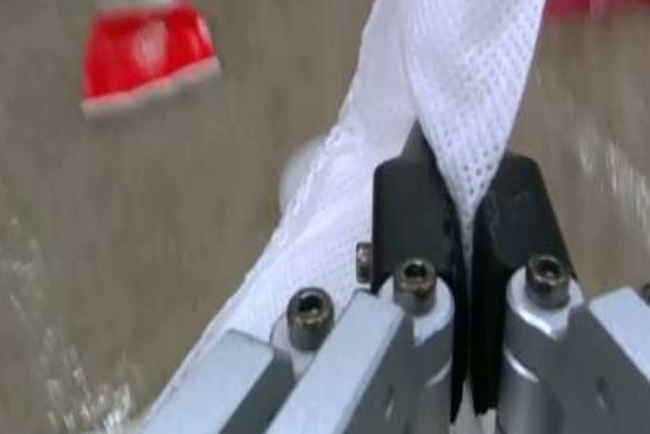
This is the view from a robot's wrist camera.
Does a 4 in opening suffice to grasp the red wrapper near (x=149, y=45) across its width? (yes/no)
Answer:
no
